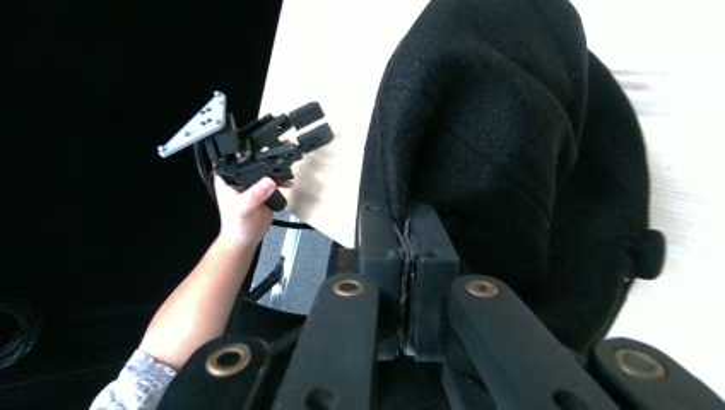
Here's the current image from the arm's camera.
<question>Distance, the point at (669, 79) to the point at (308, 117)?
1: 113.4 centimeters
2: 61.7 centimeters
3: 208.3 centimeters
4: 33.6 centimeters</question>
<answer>4</answer>
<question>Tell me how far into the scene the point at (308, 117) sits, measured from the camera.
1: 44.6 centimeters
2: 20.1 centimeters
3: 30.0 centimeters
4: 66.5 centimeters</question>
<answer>1</answer>
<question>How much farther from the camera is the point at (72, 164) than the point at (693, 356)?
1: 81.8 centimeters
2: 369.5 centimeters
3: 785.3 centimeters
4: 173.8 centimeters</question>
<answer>1</answer>
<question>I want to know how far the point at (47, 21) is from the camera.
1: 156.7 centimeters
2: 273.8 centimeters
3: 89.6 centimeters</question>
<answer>3</answer>
